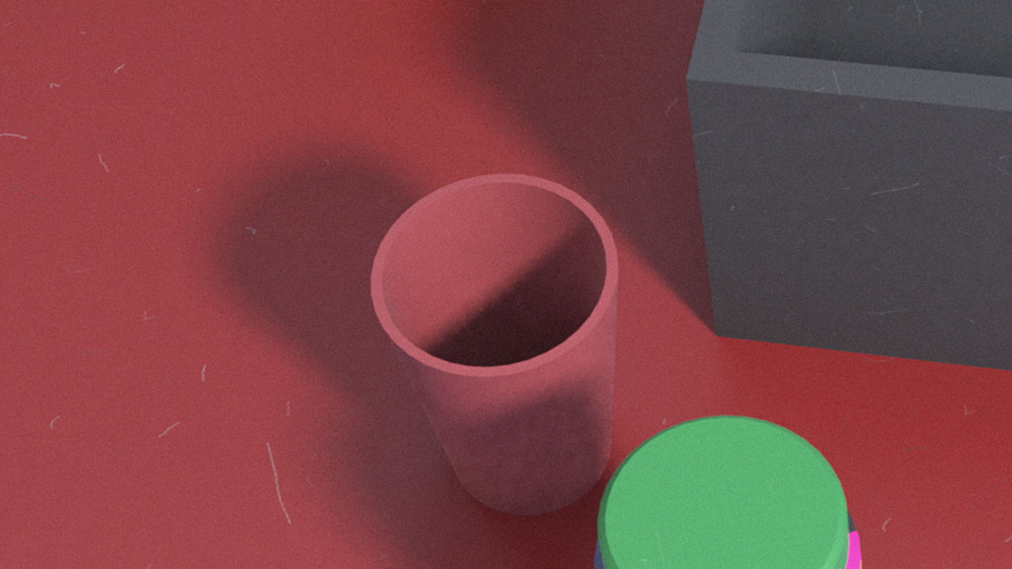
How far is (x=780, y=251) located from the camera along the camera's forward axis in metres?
0.854

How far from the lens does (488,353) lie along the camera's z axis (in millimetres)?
879

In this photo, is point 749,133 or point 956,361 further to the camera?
point 956,361

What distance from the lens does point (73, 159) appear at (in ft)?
3.169

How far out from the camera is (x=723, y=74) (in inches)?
31.45

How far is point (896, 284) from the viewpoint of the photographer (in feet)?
2.804

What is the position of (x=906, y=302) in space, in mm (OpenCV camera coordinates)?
(113, 5, 861)

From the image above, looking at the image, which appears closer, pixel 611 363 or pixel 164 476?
pixel 611 363

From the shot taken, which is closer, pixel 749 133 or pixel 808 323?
pixel 749 133

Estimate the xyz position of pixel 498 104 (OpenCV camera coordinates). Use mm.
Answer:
(-2, -57, 957)

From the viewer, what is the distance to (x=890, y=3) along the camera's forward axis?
958 mm

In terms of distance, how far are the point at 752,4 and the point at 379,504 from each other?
0.181 meters

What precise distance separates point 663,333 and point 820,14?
0.415ft

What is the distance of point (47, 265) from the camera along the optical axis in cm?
94.2

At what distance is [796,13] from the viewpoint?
0.907 meters

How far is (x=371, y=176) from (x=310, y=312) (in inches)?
2.09

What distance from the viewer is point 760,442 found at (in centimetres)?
72.4

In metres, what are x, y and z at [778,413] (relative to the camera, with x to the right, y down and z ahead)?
(0.079, 0.037, 0.878)

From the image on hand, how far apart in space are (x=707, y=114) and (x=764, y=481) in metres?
0.130

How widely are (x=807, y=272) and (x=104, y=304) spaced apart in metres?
0.220

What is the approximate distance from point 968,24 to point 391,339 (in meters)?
0.246
